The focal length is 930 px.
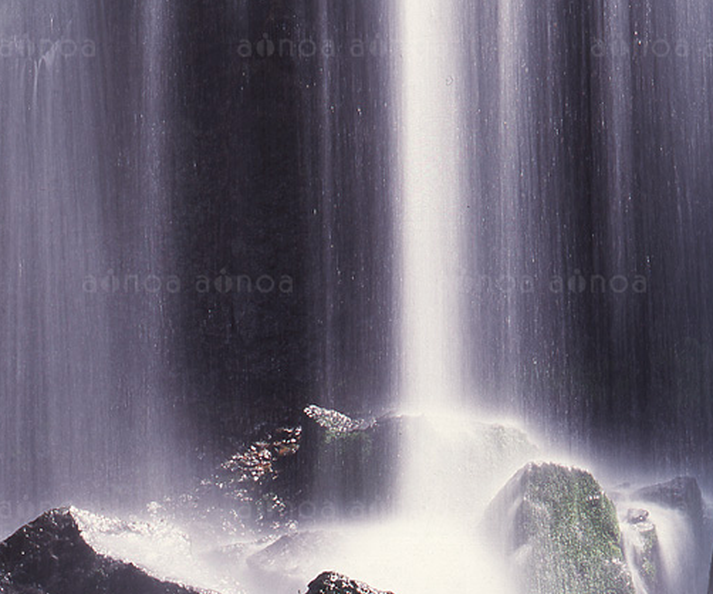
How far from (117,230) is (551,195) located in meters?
4.46

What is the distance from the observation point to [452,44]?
9.09 m

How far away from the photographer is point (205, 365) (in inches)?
371

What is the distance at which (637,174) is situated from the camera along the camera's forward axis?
9.63 meters

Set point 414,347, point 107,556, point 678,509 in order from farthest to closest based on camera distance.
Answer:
point 414,347
point 678,509
point 107,556

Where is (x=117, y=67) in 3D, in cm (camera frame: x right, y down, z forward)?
(-250, -239, 961)

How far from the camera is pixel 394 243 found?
30.2ft

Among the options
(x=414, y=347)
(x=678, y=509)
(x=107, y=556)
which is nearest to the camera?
(x=107, y=556)

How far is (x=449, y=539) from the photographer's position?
659 centimetres

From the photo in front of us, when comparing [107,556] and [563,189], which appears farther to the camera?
[563,189]

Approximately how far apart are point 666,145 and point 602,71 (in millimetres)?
1017

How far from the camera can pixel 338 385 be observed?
9364mm

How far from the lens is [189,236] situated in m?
9.59

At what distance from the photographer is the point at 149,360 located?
372 inches

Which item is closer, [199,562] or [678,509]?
[199,562]

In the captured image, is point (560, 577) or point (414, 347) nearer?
point (560, 577)

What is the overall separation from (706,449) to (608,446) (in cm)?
99

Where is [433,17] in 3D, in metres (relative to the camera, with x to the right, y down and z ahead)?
(0.77, -2.77, 9.12)

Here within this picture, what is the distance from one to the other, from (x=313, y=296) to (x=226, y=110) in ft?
7.13

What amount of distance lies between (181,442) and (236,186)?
2.69 meters

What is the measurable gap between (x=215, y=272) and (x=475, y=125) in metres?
3.03

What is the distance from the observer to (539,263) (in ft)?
30.5

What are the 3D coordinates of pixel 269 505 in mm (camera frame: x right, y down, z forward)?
(-764, 1816, 8133)
